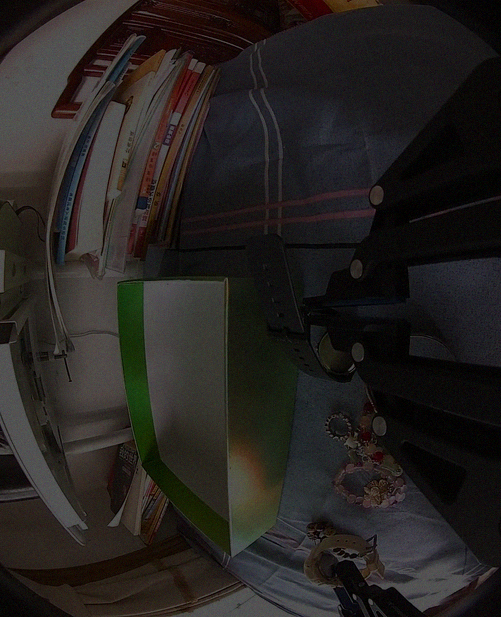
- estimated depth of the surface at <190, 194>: 24.0 centimetres
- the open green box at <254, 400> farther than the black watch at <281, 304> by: 3.7 centimetres
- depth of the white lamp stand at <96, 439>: 35.8 centimetres
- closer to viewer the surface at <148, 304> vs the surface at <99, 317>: The surface at <148, 304>
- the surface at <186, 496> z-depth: 23.3 centimetres
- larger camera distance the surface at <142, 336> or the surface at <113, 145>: The surface at <142, 336>
